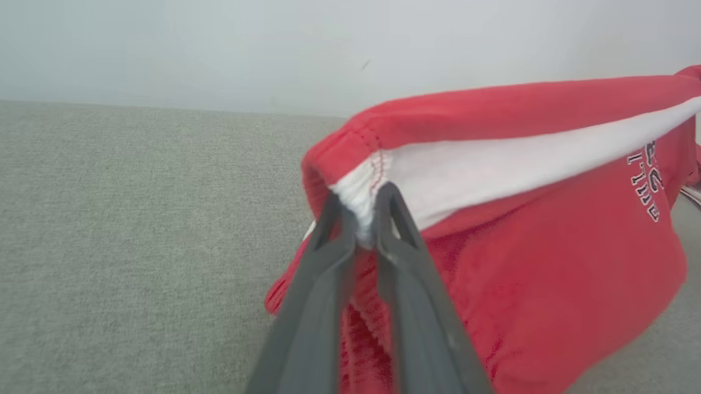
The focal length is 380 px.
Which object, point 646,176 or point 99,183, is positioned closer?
point 99,183

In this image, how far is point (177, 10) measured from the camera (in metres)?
0.419

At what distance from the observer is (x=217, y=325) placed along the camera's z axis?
0.167m

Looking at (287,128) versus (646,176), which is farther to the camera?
(287,128)

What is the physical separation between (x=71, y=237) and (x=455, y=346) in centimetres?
19.9

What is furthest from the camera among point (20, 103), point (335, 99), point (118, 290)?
point (335, 99)

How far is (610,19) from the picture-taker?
1.965ft

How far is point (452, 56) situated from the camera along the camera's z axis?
559 millimetres

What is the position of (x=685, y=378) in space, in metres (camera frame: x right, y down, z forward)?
(0.189, 0.103, 0.208)

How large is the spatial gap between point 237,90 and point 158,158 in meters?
0.273

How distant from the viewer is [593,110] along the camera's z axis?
17.9 cm

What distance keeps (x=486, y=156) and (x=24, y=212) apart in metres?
0.227

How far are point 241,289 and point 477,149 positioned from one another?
0.125 meters

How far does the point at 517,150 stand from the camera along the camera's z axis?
0.150 m

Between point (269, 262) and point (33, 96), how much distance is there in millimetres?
429

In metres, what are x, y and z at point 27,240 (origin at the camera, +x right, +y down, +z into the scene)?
(-0.156, 0.021, 0.178)

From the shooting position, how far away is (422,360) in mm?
63

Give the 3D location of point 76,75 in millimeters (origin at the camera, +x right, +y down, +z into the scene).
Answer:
(-321, -142, 428)

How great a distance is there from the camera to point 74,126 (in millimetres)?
266

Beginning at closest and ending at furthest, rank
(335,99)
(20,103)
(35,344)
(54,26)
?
(35,344) < (20,103) < (54,26) < (335,99)

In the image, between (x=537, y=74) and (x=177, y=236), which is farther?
(x=537, y=74)

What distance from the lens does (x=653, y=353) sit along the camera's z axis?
0.214 meters

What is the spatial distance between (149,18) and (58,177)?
0.282 metres
